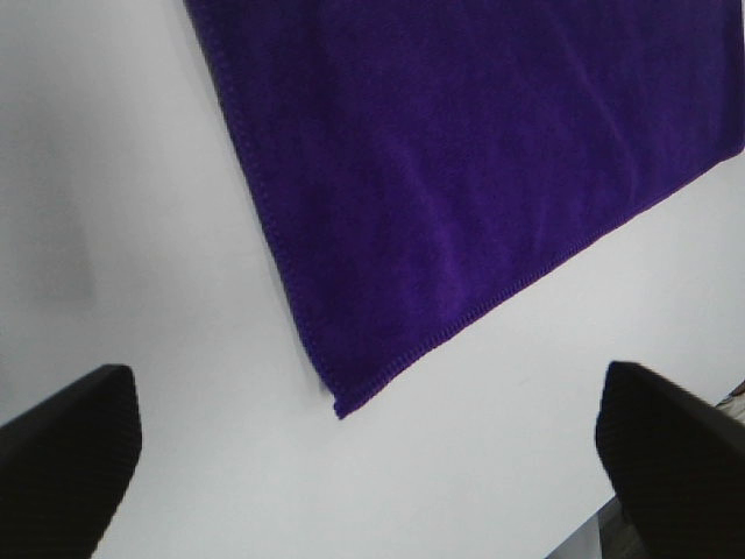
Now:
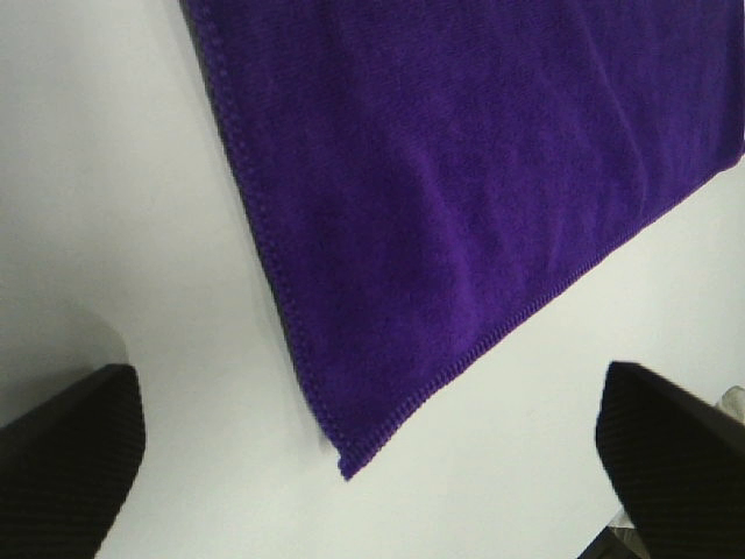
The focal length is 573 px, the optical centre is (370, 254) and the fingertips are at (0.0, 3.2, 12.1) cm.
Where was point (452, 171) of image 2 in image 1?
[433, 164]
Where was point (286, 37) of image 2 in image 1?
[282, 59]
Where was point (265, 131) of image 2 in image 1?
[266, 133]
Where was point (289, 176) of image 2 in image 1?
[287, 168]
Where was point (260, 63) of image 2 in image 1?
[260, 80]
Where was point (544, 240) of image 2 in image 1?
[528, 224]
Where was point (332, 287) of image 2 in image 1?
[327, 260]
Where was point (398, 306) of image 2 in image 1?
[387, 278]
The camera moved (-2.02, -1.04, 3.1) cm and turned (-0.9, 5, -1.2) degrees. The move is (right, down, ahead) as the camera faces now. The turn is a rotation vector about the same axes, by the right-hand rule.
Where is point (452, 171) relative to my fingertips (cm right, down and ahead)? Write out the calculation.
In image 1: (433, 164)
Lens distortion: small
With the camera's turn undone = (433, 164) rotated by (0.9, -5, 1.2) degrees = (385, 156)
Parallax in x = 385 − 452 = -67 px
Pixels from centre = 385 − 370 = 15 px
Depth = (focal length × move right − pixels from centre × move ahead) / parallax = (573 × (-2.02) − 15 × 3.1) / (-67) = (-1157.46 − 46.5) / (-67) = -1203.96 / (-67) = 18.0 cm
Right of the camera = (x − centre x) × depth / focal length = (452 − 370) × 18.0 / 573 = 2.6 cm
Down from the camera = (y − centre y) × depth / focal length = (171 − 254) × 18.0 / 573 = -2.6 cm
From the fingertips = (right, down, depth) − fingertips = (2.6, -2.6, 18.0) − (0.0, 3.2, 12.1) = (2.6, -5.8, 5.9) cm
Would the fingertips close on that exact spot? no
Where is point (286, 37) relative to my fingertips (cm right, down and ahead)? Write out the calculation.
In image 1: (282, 59)
Lens distortion: small
With the camera's turn undone = (282, 59) rotated by (0.9, -5, 1.2) degrees = (234, 43)
Parallax in x = 234 − 286 = -52 px
Pixels from centre = 234 − 370 = -136 px
Depth = (focal length × move right − pixels from centre × move ahead) / parallax = (573 × (-2.02) − (-136) × 3.1) / (-52) = (-1157.46 − (-421.6)) / (-52) = -735.86 / (-52) = 14.2 cm
Right of the camera = (x − centre x) × depth / focal length = (286 − 370) × 14.2 / 573 = -2.1 cm
Down from the camera = (y − centre y) × depth / focal length = (37 − 254) × 14.2 / 573 = -5.4 cm
From the fingertips = (right, down, depth) − fingertips = (-2.1, -5.4, 14.2) − (0.0, 3.2, 12.1) = (-2.1, -8.6, 2.1) cm
Would the fingertips close on that exact spot? no
